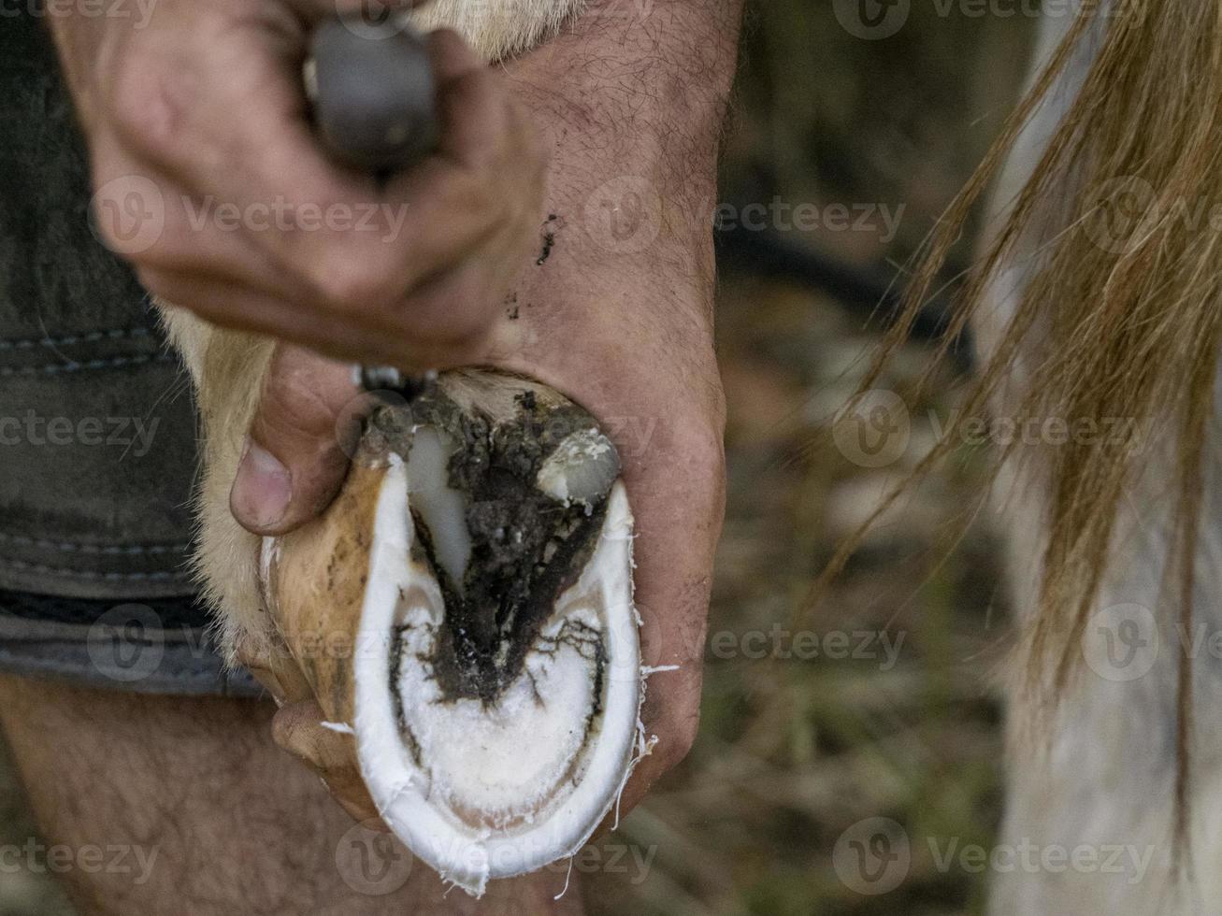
please estimate depth for the black tool handle
Use cm. -> Approximately 33.1 cm.
Find the true width of the black tool handle. Use cm. -> Looks like 2.1 cm.
